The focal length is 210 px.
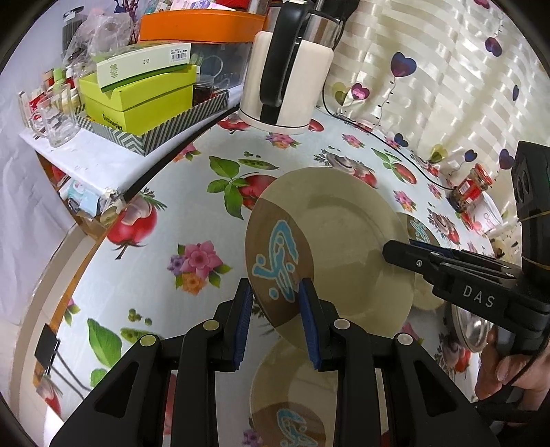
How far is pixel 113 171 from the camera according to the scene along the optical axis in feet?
0.747

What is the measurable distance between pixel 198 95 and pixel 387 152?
44.0cm

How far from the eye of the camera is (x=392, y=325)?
0.135 metres

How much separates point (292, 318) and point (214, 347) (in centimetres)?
5.9

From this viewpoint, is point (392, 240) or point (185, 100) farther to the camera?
point (185, 100)

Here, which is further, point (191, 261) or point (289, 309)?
point (191, 261)

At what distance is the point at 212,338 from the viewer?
0.071 m

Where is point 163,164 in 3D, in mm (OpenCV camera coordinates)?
(-167, -101, 278)

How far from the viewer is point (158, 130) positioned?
25.0 centimetres

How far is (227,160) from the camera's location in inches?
10.97

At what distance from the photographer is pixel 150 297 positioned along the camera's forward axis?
16.2cm

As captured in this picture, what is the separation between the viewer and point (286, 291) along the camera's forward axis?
123mm

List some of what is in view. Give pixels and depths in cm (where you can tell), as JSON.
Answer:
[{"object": "beige plate", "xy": [344, 241], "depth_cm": 16.1}, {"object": "red jar", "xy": [471, 187]}]

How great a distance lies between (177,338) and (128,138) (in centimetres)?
29.6

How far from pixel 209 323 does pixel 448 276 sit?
0.404ft

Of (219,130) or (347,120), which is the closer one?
(219,130)

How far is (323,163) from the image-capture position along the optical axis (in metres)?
0.325

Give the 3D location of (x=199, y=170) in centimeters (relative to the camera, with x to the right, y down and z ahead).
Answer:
(-9.6, -7.9, 25.6)
